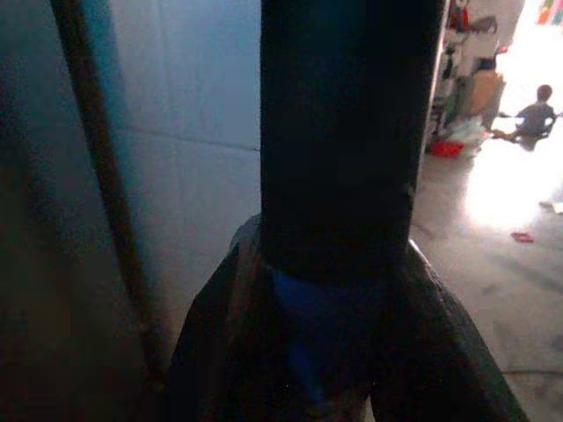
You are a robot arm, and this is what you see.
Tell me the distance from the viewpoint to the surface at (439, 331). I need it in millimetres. 59 millimetres
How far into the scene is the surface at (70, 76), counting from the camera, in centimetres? 51.5 centimetres
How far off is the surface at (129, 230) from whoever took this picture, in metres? 0.681 metres
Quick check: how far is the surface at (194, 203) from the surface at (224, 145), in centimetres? 13.1 centimetres
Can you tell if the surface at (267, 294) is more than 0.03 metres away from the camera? Yes
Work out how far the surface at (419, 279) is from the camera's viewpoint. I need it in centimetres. 6.3 centimetres
